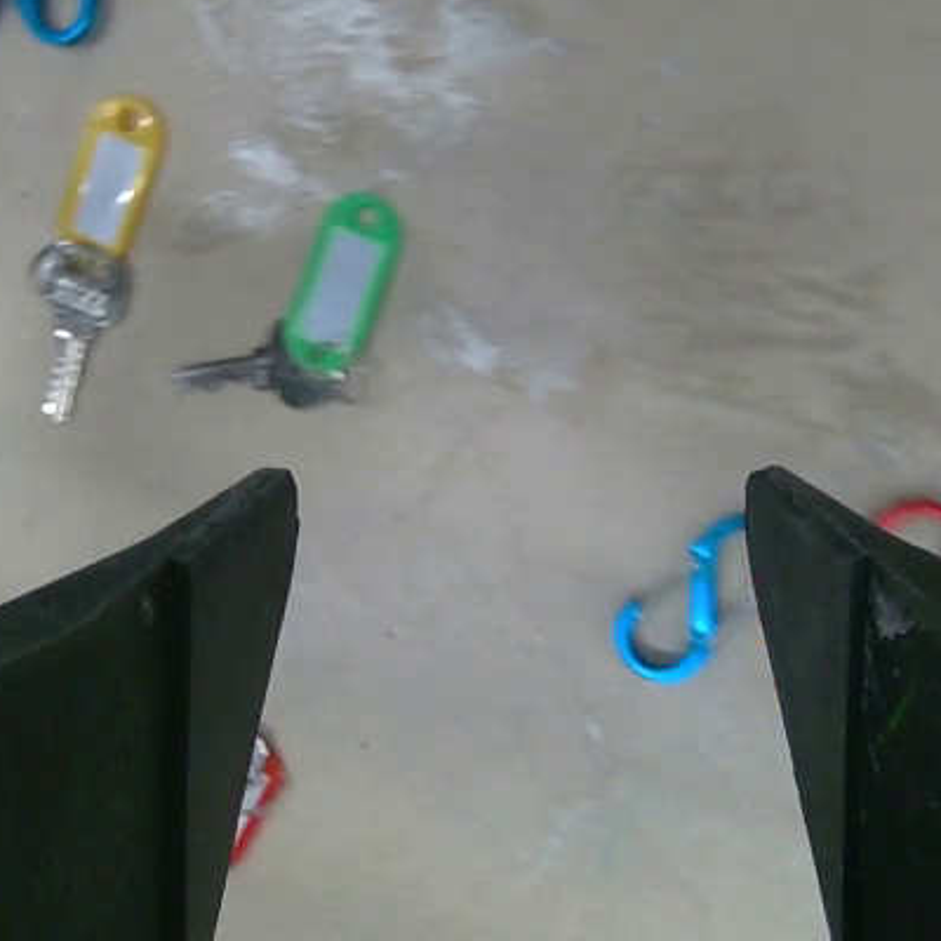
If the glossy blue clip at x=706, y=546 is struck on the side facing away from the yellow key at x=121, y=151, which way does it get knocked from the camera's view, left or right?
left
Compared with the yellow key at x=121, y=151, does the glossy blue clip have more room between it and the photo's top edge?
yes
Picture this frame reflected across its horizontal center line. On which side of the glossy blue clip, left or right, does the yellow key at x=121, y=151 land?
left
